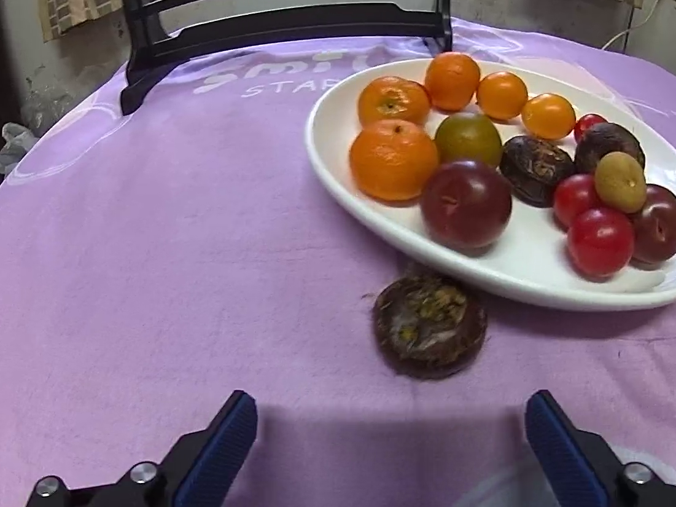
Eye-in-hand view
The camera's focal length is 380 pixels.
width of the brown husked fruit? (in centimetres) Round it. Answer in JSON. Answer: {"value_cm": 4}
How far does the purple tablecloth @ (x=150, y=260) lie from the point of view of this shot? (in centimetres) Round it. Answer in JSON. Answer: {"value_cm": 17}
